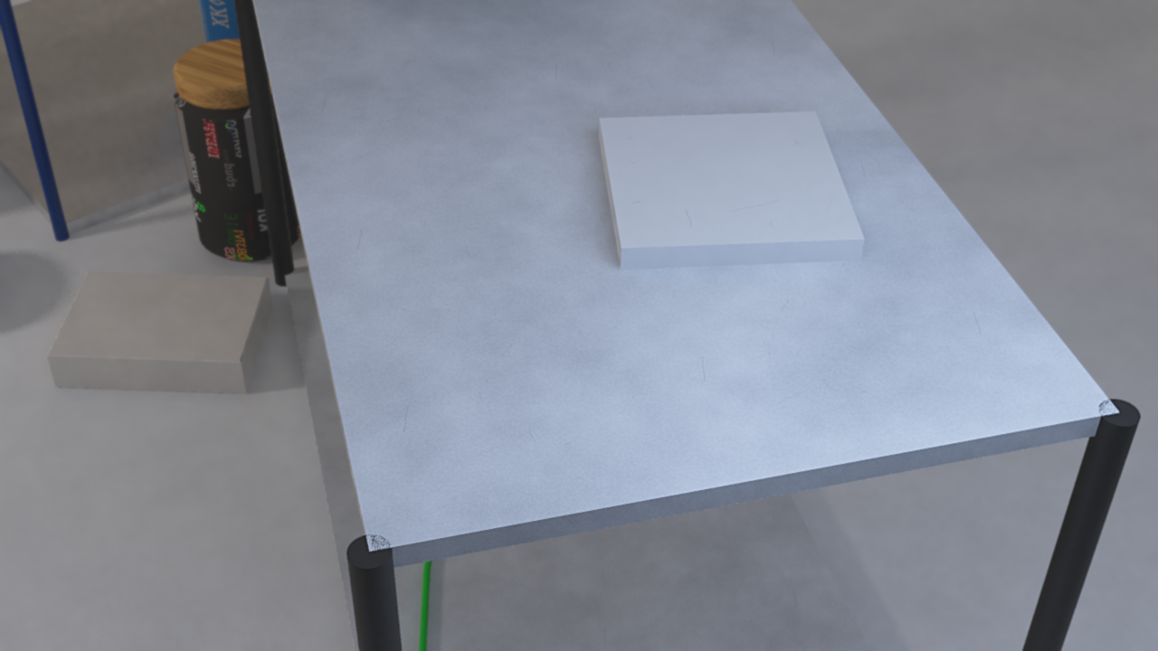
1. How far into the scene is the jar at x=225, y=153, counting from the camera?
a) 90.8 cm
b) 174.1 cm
a)
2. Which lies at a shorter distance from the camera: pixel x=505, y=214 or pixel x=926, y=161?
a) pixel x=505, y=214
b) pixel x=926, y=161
a)
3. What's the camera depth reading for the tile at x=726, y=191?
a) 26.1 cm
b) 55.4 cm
b)
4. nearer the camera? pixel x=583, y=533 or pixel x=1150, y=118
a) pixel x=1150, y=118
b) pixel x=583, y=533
b)
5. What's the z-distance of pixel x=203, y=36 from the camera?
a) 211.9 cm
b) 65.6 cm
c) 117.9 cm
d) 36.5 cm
c)
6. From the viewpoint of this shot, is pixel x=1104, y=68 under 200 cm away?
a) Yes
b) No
a)
